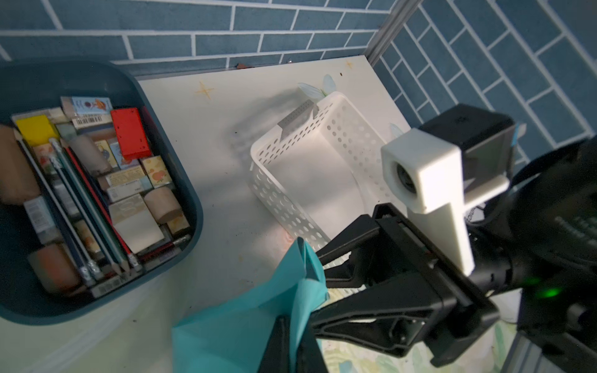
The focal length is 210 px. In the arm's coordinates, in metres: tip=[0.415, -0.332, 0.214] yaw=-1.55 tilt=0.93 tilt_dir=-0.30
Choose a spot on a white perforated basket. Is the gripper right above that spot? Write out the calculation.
White perforated basket: at (316, 181)
Where the gripper would land: (231, 301)
Gap right in the picture ≈ 0.129 m
Gap up in the picture ≈ 0.180 m
Picture right, in the arm's axes = (cos(yaw), sin(yaw)) = (cos(-1.55), sin(-1.55)) = (0.021, -1.000)
Picture up, in the arm's axes = (-sin(yaw), cos(yaw)) = (1.000, 0.021)
Move = gap right * picture right + gap up * picture up = 0.129 * (0.021, -1.000) + 0.180 * (1.000, 0.021) = (0.183, -0.125) m
New position = tip + move = (0.415, -0.332) + (0.183, -0.125) = (0.598, -0.457) m
Length of the move = sqrt(0.183^2 + (-0.125)^2) = 0.222 m
Lined up (within 0.02 m)? 0.222 >= 0.02, so no
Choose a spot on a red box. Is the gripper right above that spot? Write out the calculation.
Red box: at (131, 136)
Where the gripper would land: (231, 301)
Gap right in the picture ≈ -0.140 m
Gap up in the picture ≈ 0.176 m
Picture right, in the arm's axes = (cos(yaw), sin(yaw)) = (cos(-1.55), sin(-1.55)) = (0.021, -1.000)
Picture up, in the arm's axes = (-sin(yaw), cos(yaw)) = (1.000, 0.021)
Move = gap right * picture right + gap up * picture up = -0.140 * (0.021, -1.000) + 0.176 * (1.000, 0.021) = (0.173, 0.144) m
New position = tip + move = (0.415, -0.332) + (0.173, 0.144) = (0.588, -0.188) m
Length of the move = sqrt(0.173^2 + 0.144^2) = 0.225 m
Lined up (within 0.02 m)? 0.225 >= 0.02, so no
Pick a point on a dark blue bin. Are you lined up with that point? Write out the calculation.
Dark blue bin: at (94, 79)
Where the gripper would land: (231, 301)
Gap right in the picture ≈ -0.187 m
Gap up in the picture ≈ 0.231 m
Picture right, in the arm's axes = (cos(yaw), sin(yaw)) = (cos(-1.55), sin(-1.55)) = (0.021, -1.000)
Picture up, in the arm's axes = (-sin(yaw), cos(yaw)) = (1.000, 0.021)
Move = gap right * picture right + gap up * picture up = -0.187 * (0.021, -1.000) + 0.231 * (1.000, 0.021) = (0.227, 0.192) m
New position = tip + move = (0.415, -0.332) + (0.227, 0.192) = (0.642, -0.140) m
Length of the move = sqrt(0.227^2 + 0.192^2) = 0.297 m
Lined up (within 0.02 m)? 0.297 >= 0.02, so no
